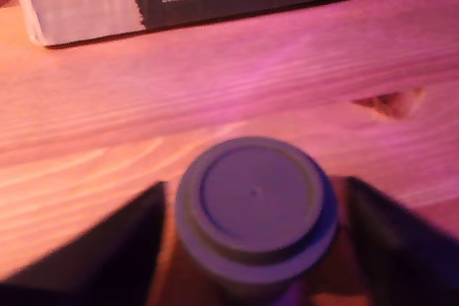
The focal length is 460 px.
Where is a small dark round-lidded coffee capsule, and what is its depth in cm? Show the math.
Pixel: (256, 203)
Endpoints: (200, 156), (310, 266)
Size in the image = √((310 − 200)² + (266 − 156)²) = 156 px
Physical size ≈ 3.4 cm
Depth = focal length × physical size / size in the image = 460 × 3.4 / 156 = 10.0 cm
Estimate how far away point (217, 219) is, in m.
0.10
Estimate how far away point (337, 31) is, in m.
0.20
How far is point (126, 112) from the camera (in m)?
0.17
